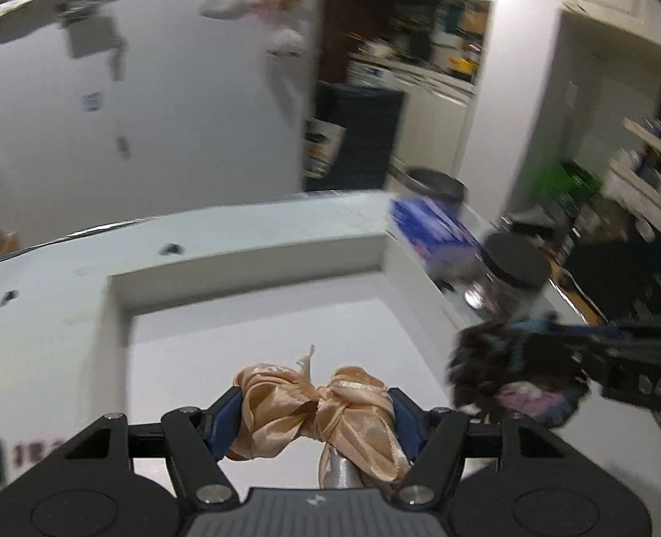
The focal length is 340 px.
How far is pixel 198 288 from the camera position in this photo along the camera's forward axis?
34.3 cm

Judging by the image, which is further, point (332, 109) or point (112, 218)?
point (332, 109)

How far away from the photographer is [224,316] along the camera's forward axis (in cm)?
33.5

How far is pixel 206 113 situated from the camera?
0.938 meters

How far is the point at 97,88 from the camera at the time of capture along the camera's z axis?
733 mm

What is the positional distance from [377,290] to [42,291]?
434mm

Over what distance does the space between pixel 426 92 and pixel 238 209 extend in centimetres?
199.3

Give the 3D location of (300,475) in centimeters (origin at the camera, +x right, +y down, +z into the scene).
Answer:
(-2.1, 15.0, 21.7)

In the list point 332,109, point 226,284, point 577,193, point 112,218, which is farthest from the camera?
point 577,193

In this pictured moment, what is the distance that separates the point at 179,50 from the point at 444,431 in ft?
3.544

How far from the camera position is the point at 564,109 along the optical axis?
50.93 inches

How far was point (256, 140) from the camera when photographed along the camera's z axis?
41.89 inches

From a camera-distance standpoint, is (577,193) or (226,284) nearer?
(226,284)

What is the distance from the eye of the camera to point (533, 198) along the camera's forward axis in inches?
62.35

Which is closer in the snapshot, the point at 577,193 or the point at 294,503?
the point at 294,503

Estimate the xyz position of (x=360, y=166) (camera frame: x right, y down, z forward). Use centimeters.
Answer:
(12.1, -41.4, 133.7)

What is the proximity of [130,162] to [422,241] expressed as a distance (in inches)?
37.45

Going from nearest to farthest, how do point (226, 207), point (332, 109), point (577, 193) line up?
point (226, 207)
point (332, 109)
point (577, 193)

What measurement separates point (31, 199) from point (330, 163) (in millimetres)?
1096

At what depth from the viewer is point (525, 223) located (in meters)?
1.520

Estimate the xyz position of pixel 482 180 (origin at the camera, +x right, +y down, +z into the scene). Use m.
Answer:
(0.827, -0.501, 1.716)

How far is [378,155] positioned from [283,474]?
1.303 metres

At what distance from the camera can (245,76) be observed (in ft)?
2.984
